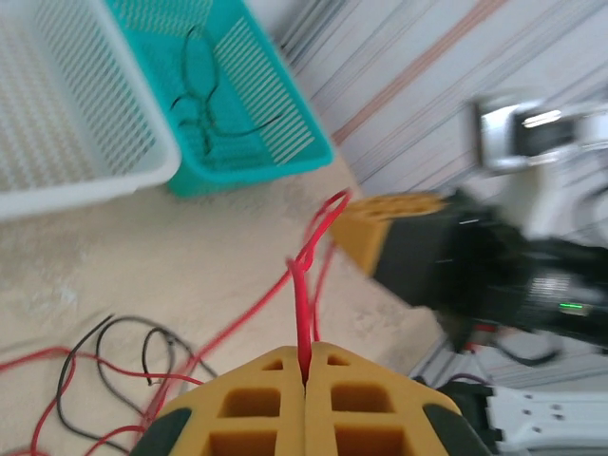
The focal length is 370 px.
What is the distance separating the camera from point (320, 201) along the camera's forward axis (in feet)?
2.220

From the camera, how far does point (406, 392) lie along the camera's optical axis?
0.066 m

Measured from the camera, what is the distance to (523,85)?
62.0 cm

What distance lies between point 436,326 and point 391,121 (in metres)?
0.429

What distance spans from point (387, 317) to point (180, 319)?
0.369 metres

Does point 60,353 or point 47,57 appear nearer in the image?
point 60,353

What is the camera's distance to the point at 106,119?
0.418 m

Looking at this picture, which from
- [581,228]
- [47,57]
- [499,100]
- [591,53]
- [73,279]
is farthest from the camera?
[581,228]

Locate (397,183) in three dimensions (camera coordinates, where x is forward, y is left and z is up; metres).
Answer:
(0.801, -0.211, 0.090)

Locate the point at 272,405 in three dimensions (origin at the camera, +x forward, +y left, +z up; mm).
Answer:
(71, 5, -35)

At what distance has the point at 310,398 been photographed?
65 millimetres

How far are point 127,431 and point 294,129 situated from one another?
45.6cm

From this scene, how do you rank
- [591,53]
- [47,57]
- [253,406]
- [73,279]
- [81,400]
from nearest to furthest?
[253,406] → [81,400] → [73,279] → [47,57] → [591,53]

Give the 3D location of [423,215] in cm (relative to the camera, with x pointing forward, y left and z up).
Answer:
(20.1, -6.7, 0.6)

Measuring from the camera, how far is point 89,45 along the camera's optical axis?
1.371ft

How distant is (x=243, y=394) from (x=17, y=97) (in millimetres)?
482

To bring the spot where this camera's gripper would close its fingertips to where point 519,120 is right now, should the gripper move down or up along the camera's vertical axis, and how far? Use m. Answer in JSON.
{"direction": "up", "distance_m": 0.086}

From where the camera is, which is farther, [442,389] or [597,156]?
[597,156]

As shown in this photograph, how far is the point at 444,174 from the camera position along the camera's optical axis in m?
0.735

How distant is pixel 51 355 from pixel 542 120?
405mm

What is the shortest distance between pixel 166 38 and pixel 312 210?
369 mm

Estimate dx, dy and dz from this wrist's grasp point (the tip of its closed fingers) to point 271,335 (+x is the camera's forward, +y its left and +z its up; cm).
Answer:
(38.5, 3.8, -10.8)

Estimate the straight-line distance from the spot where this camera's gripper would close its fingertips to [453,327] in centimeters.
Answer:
12.8

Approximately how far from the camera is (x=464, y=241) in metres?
0.200

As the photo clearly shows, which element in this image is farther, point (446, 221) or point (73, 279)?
point (73, 279)

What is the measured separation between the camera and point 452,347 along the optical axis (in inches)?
7.72

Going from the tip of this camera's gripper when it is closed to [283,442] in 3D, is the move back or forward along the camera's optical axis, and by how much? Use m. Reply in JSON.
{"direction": "back", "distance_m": 0.040}
